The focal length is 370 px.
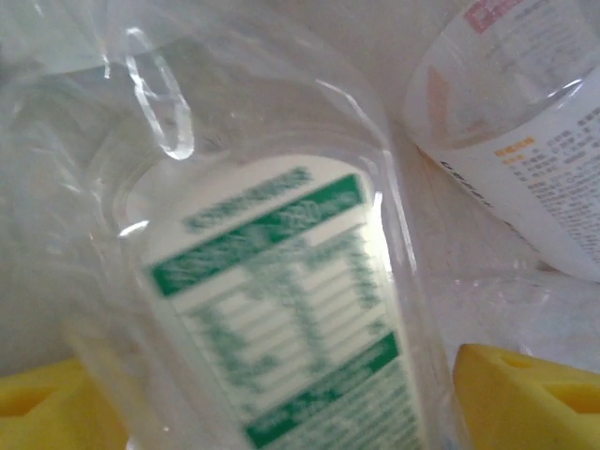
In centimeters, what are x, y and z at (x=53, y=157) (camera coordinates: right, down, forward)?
(-5.4, -1.5, 8.2)

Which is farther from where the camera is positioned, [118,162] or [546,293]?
[546,293]

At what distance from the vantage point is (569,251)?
117 millimetres

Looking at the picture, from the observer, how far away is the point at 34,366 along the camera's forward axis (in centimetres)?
8.6

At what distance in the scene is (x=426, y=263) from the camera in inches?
5.76

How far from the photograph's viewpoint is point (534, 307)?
0.632 feet

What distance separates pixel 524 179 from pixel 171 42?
95 millimetres

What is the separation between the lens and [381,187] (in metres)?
0.129

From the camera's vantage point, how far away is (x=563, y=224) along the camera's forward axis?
0.344 feet

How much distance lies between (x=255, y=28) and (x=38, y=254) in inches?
3.07

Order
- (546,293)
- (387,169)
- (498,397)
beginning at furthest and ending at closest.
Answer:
(546,293) → (387,169) → (498,397)

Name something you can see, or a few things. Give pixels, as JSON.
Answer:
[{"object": "clear bottle", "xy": [282, 310]}]

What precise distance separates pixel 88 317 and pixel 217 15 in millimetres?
82

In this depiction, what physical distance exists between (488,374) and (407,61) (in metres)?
0.101

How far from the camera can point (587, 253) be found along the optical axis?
115 mm

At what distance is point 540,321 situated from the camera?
198 millimetres

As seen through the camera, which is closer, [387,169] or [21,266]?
[21,266]

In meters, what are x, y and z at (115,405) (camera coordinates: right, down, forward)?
(-0.040, 0.040, 0.081)
